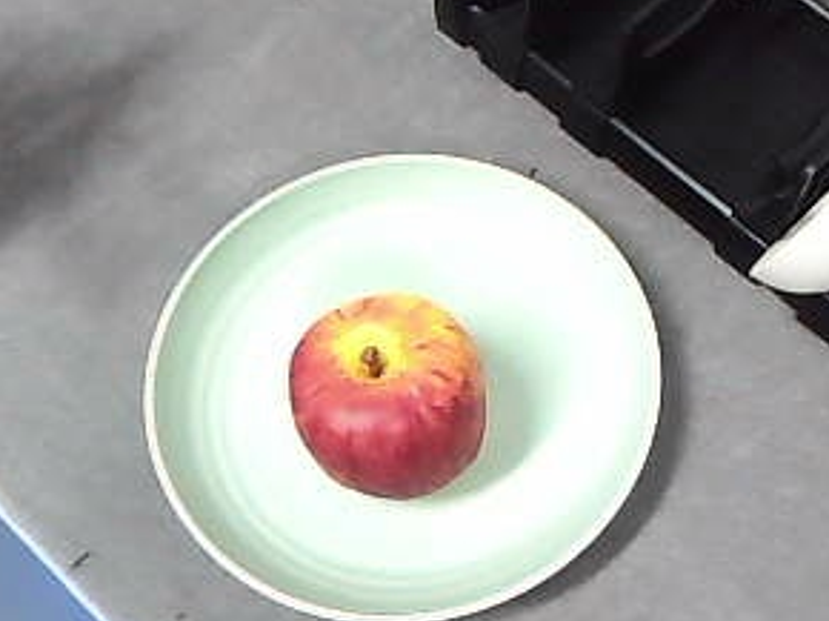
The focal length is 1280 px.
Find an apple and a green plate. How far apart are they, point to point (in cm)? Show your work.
Apple: pixel (384, 376), depth ~ 45.0 cm
Green plate: pixel (461, 233), depth ~ 53.6 cm
Gap in the image plane ~ 7.0 cm
Depth gap = 53.6 - 45.0 = 8.6 cm
Straight-line distance = sqrt(gap in the image plane**2 + depth gap**2) = sqrt(7.0**2 + 8.6**2) = 11.1 cm
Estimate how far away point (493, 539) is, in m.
0.488
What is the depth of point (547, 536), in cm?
48.1
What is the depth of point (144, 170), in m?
0.566
